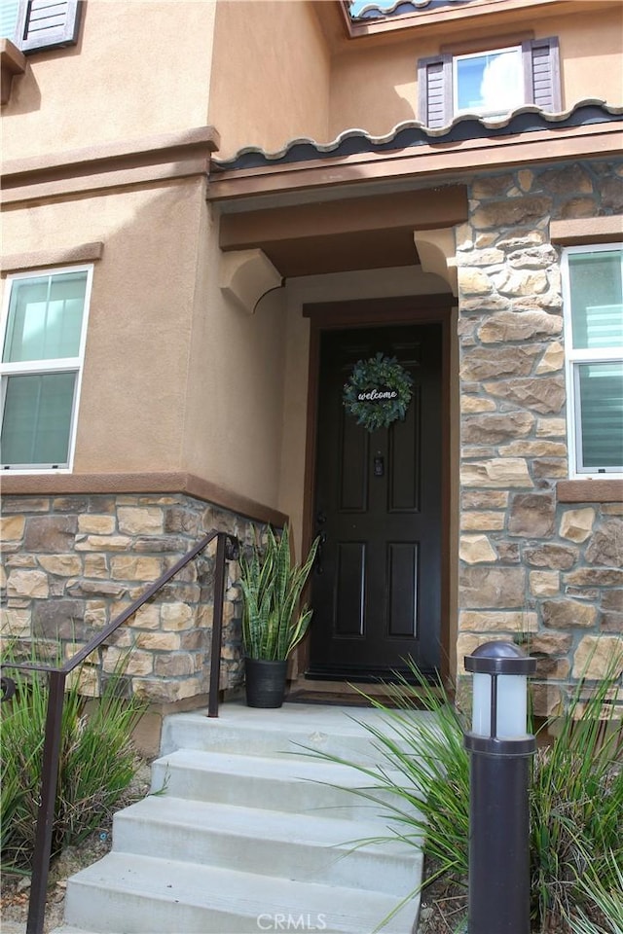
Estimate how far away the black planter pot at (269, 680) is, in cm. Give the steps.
Edges: (266, 660), (266, 709)
True size ≈ 27.7 cm
Size in the image = 709 - 660 = 49 px
Focal length ≈ 750 px
Distance = focal length * true size / size in the image = 750 * 27.7 / 49 = 424.0 cm
